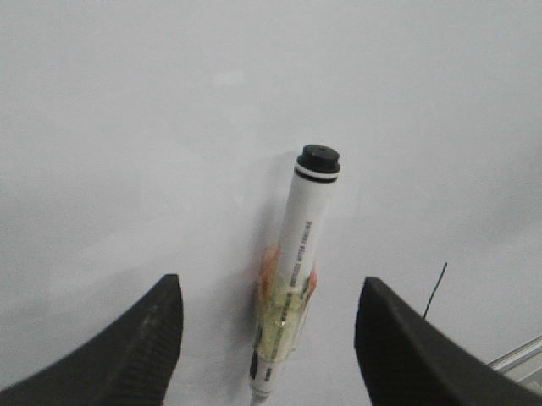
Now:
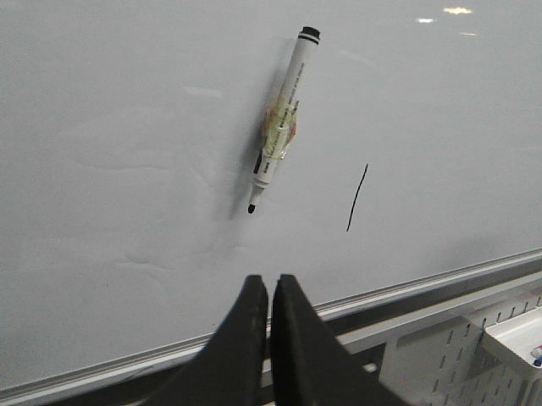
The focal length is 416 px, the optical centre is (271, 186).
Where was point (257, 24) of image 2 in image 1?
[204, 160]
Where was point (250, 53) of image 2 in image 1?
[202, 213]
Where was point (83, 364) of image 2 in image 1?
out of view
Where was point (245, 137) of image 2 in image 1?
[223, 329]
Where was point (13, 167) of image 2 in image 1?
out of view
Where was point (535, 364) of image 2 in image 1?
out of view
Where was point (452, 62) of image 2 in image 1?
out of view
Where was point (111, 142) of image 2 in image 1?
out of view
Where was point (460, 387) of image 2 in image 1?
out of view
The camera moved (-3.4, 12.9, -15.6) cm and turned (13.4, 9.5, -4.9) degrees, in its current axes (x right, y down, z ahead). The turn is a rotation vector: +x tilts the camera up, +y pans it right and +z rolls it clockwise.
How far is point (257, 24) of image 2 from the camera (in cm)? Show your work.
Same point in image 1: (204, 160)
Lens distortion: small
With the camera's turn undone = (204, 160) rotated by (-13.4, -9.5, 4.9) degrees = (127, 250)
Disparity in y = 250 - 24 = 226 px
Pixels from centre = 250 - 186 = 64 px
Depth = (focal length * move down - pixels from centre * move ahead) / disparity = (416 * 12.9 - 64 * (-15.6)) / 226 = (5366.4 - (-998.4)) / 226 = 6364.8 / 226 = 28.2 cm
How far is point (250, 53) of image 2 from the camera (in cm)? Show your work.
Same point in image 1: (202, 213)
Lens distortion: small
With the camera's turn undone = (202, 213) rotated by (-13.4, -9.5, 4.9) degrees = (117, 308)
Disparity in y = 308 - 53 = 255 px
Pixels from centre = 308 - 186 = 122 px
Depth = (focal length * move down - pixels from centre * move ahead) / disparity = (416 * 12.9 - 122 * (-15.6)) / 255 = (5366.4 - (-1903.2)) / 255 = 7269.6 / 255 = 28.5 cm
